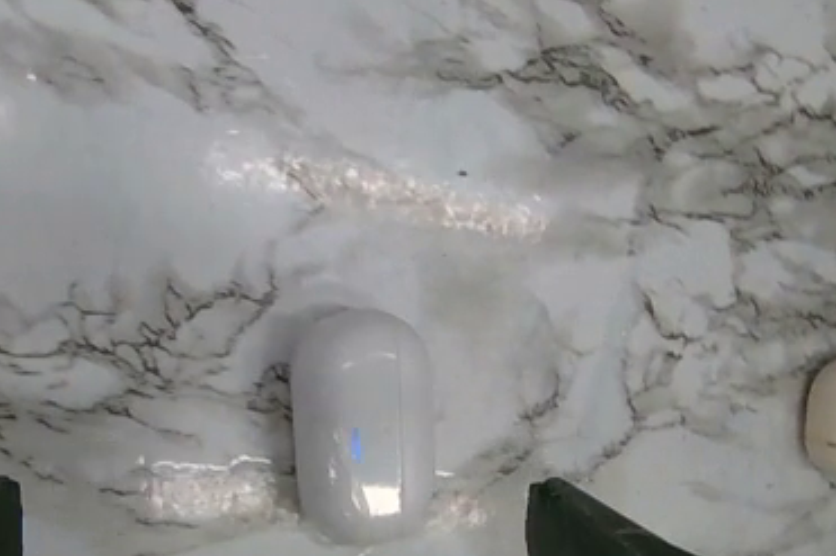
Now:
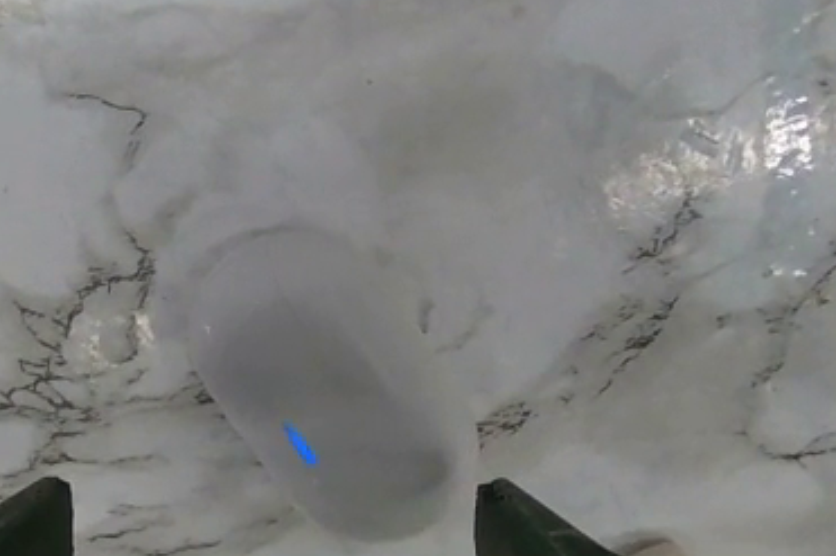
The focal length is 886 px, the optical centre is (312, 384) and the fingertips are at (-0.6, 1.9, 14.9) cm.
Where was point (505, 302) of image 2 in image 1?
[453, 416]
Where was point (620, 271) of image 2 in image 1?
[513, 422]
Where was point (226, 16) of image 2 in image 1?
[392, 179]
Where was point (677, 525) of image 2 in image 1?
out of view
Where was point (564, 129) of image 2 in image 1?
[517, 329]
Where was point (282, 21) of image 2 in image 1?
[417, 199]
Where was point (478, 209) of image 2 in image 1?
[463, 353]
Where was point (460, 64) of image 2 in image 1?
[489, 270]
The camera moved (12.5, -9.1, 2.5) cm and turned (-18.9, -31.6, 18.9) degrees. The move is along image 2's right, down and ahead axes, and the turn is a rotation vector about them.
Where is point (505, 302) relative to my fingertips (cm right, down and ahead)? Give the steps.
In image 1: (453, 416)
Lens distortion: small
Corrected for the turn = (453, 416) rotated by (18.9, 31.6, -18.9) degrees = (1042, -96)
Shift in x = 1042 - 505 = 537 px
Pixels from centre = 1042 - 312 = 730 px
Depth = (focal length · move right - pixels from centre · move ahead) / shift = (886 · 12.5 - 730 · 2.5) / 537 = (11075 - 1825) / 537 = 9250 / 537 = 17.2 cm
Right of the camera = (x - centre x) · depth / focal length = (505 - 312) · 17.2 / 886 = 3.7 cm
Down from the camera = (y - centre y) · depth / focal length = (302 - 384) · 17.2 / 886 = -1.6 cm
From the fingertips = (right, down, depth) - fingertips = (3.7, -1.6, 17.2) - (-0.6, 1.9, 14.9) = (4.3, -3.5, 2.3) cm
If I closed now, would that point be between the fingertips? no
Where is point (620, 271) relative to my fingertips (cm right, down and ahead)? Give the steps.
In image 1: (513, 422)
Lens distortion: small
Corrected for the turn = (513, 422) rotated by (18.9, 31.6, -18.9) degrees = (1154, -132)
Shift in x = 1154 - 620 = 534 px
Pixels from centre = 1154 - 312 = 842 px
Depth = (focal length · move right - pixels from centre · move ahead) / shift = (886 · 12.5 - 842 · 2.5) / 534 = (11075 - 2105) / 534 = 8970 / 534 = 16.8 cm
Right of the camera = (x - centre x) · depth / focal length = (620 - 312) · 16.8 / 886 = 5.8 cm
Down from the camera = (y - centre y) · depth / focal length = (271 - 384) · 16.8 / 886 = -2.1 cm
From the fingertips = (right, down, depth) - fingertips = (5.8, -2.1, 16.8) - (-0.6, 1.9, 14.9) = (6.4, -4.0, 1.9) cm
If I closed now, would that point be between the fingertips? no
